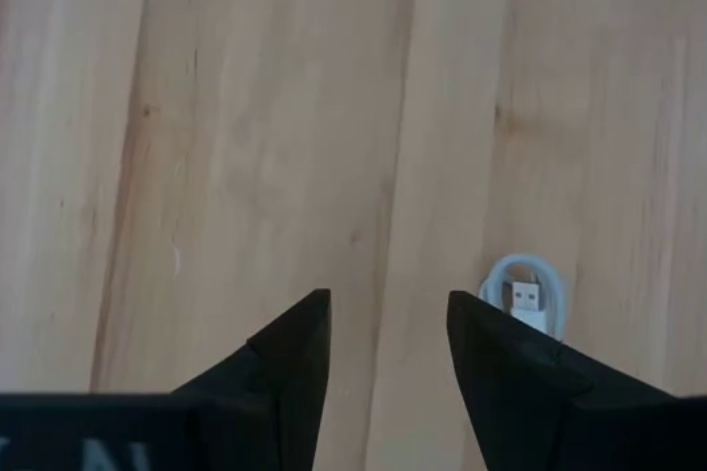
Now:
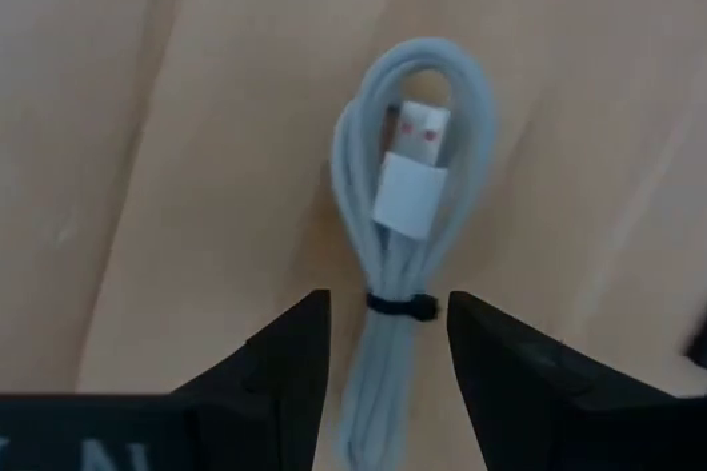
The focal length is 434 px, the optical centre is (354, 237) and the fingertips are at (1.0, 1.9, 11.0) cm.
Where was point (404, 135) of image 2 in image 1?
[518, 298]
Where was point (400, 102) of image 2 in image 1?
[512, 282]
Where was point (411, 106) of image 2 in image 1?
[518, 284]
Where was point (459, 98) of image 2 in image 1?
[539, 277]
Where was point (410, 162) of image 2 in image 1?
[524, 311]
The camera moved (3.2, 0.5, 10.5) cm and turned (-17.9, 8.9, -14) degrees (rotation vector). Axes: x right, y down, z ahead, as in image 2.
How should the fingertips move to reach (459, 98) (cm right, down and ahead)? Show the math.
Match in image 1: (539, 277)
Lens distortion: small
With the camera's turn undone = (539, 277) rotated by (17.9, -8.9, 14) degrees = (467, 177)
Parallax in y = 177 − 98 = 79 px
Pixels from centre = 177 − 237 = -60 px
Depth = (focal length × move down − pixels from centre × move ahead) ÷ parallax = (434 × 0.5 − (-60) × 10.5) ÷ 79 = (217 − (-630)) ÷ 79 = 847 ÷ 79 = 10.7 cm
Right of the camera = (x − centre x) × depth ÷ focal length = (459 − 354) × 10.7 ÷ 434 = 2.6 cm
Down from the camera = (y − centre y) × depth ÷ focal length = (98 − 237) × 10.7 ÷ 434 = -3.4 cm
Offset = (right, down, depth) − fingertips = (2.6, -3.4, 10.7) − (1.0, 1.9, 11.0) = (1.6, -5.3, -0.3) cm
Between the fingers? no
